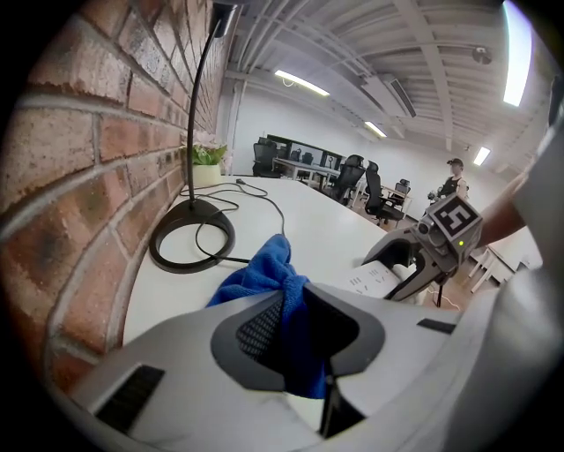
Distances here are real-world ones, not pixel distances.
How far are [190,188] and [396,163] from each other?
5481 millimetres

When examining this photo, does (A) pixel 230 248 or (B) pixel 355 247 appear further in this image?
(B) pixel 355 247

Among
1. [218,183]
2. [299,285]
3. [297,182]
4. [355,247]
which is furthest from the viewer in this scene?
[297,182]

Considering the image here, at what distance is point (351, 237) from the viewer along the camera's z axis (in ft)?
1.048

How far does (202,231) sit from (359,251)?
1.047ft

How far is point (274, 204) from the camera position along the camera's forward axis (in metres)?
0.399

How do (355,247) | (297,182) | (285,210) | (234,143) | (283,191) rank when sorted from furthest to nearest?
(234,143)
(297,182)
(283,191)
(285,210)
(355,247)

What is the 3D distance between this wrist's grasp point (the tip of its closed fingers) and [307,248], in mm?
136

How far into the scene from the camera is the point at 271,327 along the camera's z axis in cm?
7.6

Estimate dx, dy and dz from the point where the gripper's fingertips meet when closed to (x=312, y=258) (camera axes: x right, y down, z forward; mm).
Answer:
(26, 12, 113)

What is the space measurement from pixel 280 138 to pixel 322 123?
1.485 m

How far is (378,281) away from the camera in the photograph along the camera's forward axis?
0.157 metres

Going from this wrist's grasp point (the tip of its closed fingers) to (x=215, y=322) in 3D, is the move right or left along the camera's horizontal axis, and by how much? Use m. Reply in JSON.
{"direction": "left", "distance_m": 0.046}

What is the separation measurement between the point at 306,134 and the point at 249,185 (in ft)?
13.090

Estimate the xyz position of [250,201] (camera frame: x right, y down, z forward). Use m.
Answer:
(-0.125, -0.055, 0.383)

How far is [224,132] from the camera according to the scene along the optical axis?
2698mm

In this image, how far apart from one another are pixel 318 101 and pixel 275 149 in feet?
6.478

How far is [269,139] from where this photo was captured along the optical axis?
2.645 metres

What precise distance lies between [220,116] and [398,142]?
554.9 centimetres

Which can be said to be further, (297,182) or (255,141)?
(255,141)

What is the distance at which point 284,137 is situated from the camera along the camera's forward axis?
3.412 meters

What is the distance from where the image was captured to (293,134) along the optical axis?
11.423 ft

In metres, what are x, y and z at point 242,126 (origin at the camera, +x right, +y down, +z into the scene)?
(-1.262, -2.354, 2.826)

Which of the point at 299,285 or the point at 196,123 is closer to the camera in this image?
the point at 299,285

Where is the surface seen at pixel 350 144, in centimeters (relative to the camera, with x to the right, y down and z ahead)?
(215.6, -285.3, 438.6)

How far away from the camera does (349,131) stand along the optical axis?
13.520ft

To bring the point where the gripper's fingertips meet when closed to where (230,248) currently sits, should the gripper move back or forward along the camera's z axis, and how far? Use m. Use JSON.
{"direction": "forward", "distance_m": 0.081}
